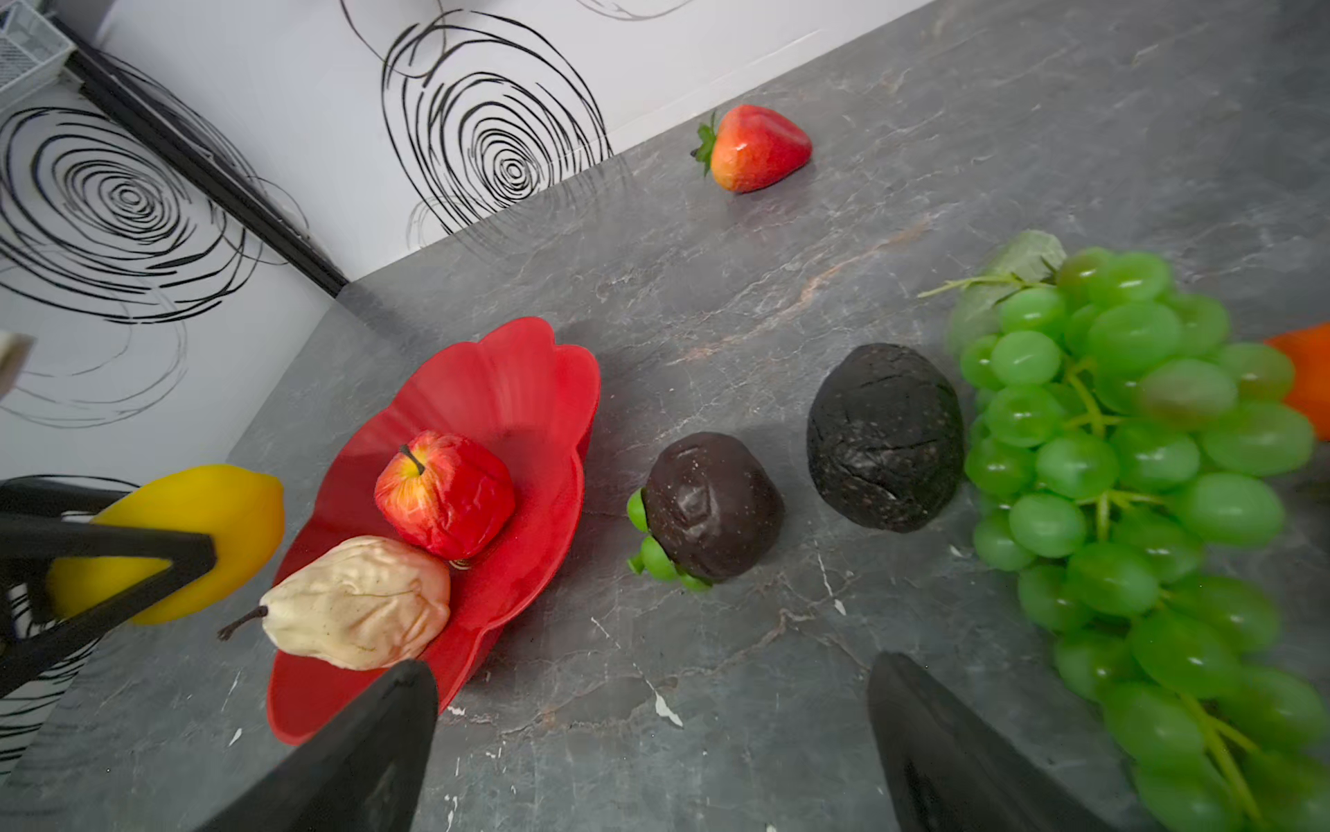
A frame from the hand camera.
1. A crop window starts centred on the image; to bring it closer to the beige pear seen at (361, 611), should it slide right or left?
Left
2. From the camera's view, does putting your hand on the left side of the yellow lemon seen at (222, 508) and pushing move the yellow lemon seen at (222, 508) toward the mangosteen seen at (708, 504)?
Yes
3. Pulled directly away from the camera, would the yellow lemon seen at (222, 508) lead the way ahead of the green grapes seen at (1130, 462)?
Yes
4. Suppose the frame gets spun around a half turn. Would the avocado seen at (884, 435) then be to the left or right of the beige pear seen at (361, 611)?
Left
